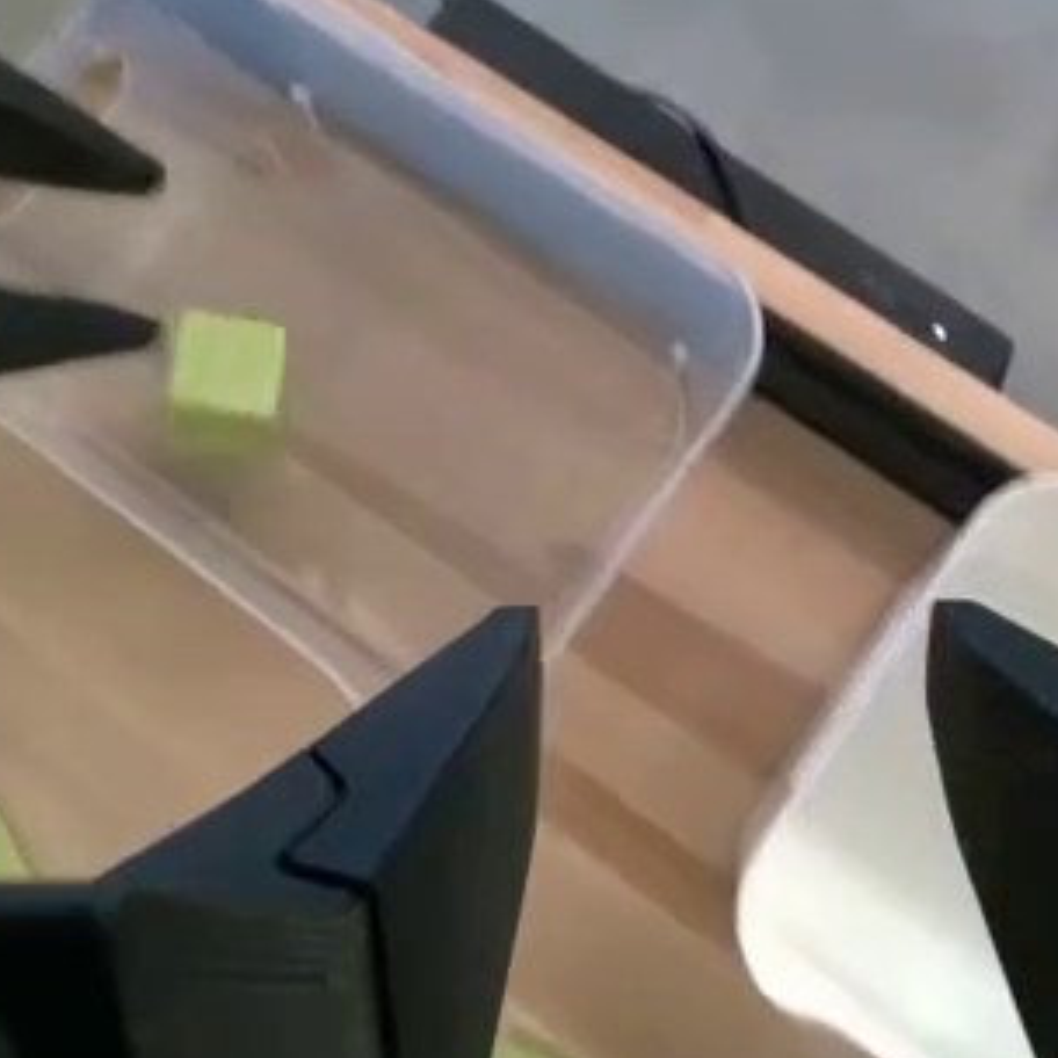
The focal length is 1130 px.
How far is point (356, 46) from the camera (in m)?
0.36
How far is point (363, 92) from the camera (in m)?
0.37
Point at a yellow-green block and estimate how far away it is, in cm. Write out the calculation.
Location: (227, 349)
Opposite edges: (168, 378), (279, 386)
Apparent size = sqrt((279 - 168)**2 + (386 - 378)**2) = 111 px
True size ~ 3.1 cm
Distance = focal length * true size / apparent size = 1130 * 3.1 / 111 = 31.6 cm
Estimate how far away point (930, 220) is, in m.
1.30
